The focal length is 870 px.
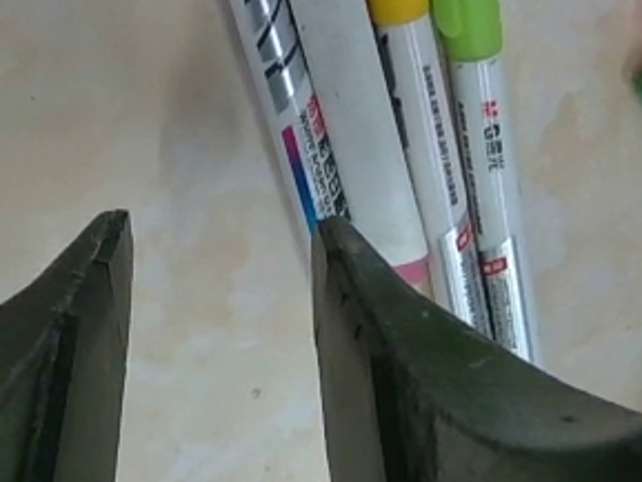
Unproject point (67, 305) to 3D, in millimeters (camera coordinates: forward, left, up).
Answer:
(100, 30, -8)

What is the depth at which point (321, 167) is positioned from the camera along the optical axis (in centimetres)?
16.9

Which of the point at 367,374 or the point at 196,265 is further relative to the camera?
the point at 196,265

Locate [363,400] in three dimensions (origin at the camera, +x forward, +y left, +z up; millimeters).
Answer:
(98, -4, -17)

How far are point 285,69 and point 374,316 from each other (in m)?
0.069

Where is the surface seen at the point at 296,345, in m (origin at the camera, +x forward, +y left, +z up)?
(0.200, 0.006, -0.023)

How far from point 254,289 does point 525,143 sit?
6.5 centimetres

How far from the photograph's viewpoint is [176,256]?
0.182m

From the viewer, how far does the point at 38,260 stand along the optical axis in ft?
0.574

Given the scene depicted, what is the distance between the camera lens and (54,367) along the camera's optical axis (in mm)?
86

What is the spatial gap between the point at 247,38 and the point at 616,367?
0.420 ft

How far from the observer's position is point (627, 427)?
0.070 m

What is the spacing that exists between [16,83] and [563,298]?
131mm

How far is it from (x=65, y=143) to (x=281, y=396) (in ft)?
0.260

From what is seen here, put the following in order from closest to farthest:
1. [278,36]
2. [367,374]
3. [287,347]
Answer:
[367,374] < [278,36] < [287,347]

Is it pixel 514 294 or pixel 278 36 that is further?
pixel 514 294

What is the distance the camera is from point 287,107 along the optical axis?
16.1 centimetres

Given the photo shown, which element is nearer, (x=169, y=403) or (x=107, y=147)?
(x=107, y=147)

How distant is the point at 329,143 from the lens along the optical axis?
168 millimetres

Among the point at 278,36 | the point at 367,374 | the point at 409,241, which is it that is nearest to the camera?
the point at 367,374

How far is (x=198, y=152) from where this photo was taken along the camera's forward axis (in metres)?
0.172

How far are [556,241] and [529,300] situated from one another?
1.5 centimetres

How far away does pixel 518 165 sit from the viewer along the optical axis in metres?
0.190
